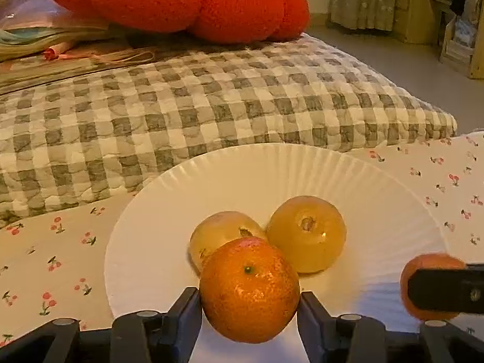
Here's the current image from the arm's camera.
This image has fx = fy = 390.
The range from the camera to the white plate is 25 cm.
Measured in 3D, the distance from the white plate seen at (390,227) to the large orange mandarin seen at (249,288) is 15 cm.
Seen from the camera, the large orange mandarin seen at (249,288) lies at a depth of 14 cm.
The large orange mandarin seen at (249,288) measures 4 cm across.
